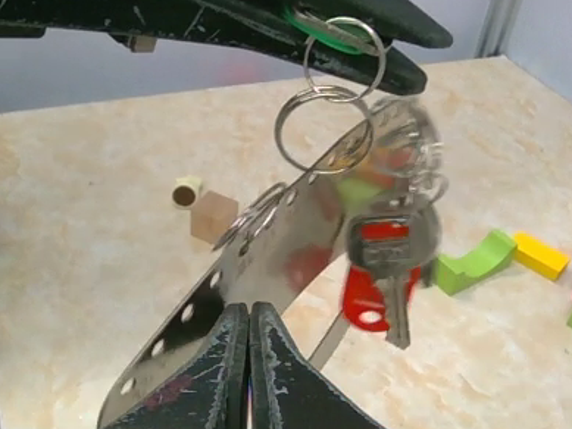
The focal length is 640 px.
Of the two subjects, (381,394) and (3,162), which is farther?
(3,162)

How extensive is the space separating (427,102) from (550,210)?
218 millimetres

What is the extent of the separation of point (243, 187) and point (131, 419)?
0.52m

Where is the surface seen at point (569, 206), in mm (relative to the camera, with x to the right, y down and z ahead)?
(281, -8, 637)

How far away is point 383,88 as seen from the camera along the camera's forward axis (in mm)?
153

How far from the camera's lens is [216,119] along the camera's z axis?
0.69 meters

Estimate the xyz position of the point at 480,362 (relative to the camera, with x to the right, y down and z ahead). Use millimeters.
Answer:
(142, 108, 465)

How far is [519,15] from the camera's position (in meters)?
0.91

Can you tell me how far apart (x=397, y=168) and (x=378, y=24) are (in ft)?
0.15

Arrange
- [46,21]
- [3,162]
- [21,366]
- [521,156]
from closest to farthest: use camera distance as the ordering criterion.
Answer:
[46,21] → [21,366] → [3,162] → [521,156]

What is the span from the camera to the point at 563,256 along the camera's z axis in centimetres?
54.9

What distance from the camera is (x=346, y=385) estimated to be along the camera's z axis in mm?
436

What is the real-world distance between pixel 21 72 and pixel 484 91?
0.56 meters

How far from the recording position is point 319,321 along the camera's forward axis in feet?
1.57

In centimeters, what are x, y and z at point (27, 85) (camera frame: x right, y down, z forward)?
(-29.3, -14.5, 71.4)

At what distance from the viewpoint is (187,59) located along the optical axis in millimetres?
769

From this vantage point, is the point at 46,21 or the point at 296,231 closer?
the point at 46,21

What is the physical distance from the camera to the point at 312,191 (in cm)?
16.6

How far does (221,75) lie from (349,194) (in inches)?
25.80

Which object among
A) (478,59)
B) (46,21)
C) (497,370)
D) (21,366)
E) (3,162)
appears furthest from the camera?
(478,59)

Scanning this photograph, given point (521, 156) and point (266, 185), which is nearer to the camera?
point (266, 185)

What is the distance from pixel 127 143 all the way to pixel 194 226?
0.516ft

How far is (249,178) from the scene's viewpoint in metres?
0.61
